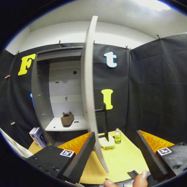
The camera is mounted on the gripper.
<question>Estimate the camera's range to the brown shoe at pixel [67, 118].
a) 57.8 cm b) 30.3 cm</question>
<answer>a</answer>
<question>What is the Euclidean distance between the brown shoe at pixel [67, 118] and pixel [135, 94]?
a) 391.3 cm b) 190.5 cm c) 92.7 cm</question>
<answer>c</answer>
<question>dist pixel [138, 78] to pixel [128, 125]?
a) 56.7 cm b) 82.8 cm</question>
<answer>b</answer>
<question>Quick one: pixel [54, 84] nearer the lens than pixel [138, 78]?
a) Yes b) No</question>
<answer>a</answer>
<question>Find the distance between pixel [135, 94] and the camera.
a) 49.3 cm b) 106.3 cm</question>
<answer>b</answer>
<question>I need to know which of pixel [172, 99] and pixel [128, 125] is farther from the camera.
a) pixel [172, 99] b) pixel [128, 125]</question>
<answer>b</answer>
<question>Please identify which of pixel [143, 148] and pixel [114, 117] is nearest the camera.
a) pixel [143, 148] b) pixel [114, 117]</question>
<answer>a</answer>
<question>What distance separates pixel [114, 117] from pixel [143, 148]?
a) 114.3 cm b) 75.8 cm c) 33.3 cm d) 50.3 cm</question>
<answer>a</answer>
